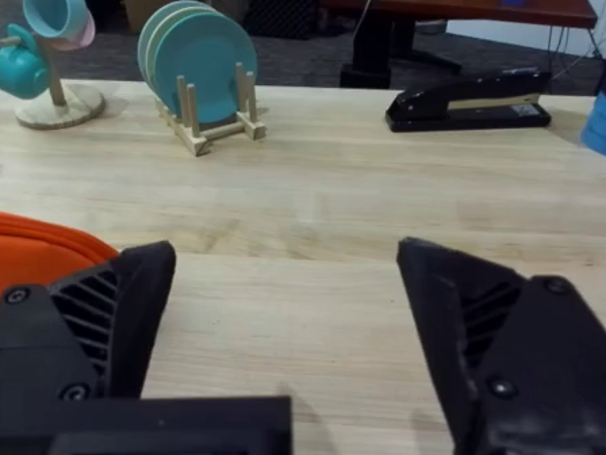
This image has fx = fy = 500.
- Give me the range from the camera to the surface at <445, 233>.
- 43.0 cm
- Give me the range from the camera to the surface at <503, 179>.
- 49.1 cm
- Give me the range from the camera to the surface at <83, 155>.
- 50.7 cm
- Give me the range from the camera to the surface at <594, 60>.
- 284.3 cm
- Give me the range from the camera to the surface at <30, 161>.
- 49.4 cm
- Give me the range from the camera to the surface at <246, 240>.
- 41.6 cm
